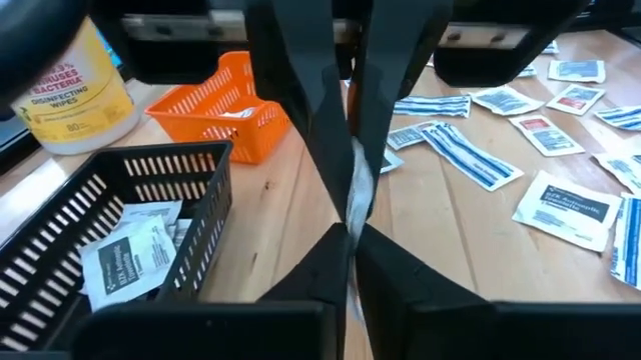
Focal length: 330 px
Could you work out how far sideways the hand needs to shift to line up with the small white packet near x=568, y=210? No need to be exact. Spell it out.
right six inches

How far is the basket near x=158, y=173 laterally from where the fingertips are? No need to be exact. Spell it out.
left five inches

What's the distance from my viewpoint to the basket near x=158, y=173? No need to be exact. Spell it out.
ten inches

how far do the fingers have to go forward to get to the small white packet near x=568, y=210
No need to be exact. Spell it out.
four inches

